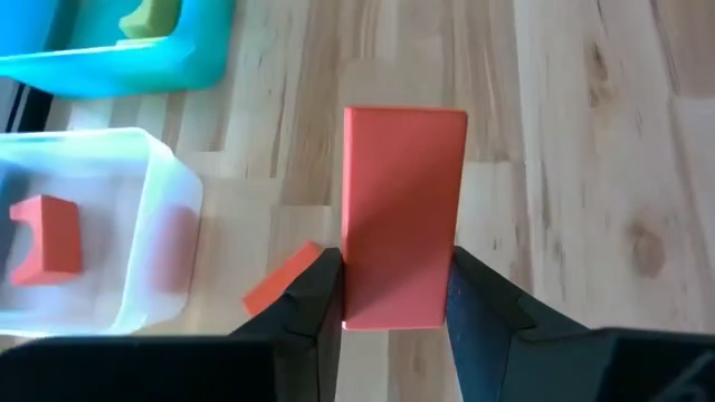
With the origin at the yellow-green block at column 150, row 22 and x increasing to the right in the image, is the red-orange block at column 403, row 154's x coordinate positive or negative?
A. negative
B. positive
B.
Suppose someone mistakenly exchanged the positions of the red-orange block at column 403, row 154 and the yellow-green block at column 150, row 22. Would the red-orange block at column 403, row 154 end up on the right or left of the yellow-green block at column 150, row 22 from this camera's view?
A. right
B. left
B.
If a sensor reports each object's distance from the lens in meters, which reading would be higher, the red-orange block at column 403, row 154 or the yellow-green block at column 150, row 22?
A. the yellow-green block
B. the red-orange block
A.
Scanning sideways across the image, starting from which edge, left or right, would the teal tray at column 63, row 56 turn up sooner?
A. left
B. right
A.
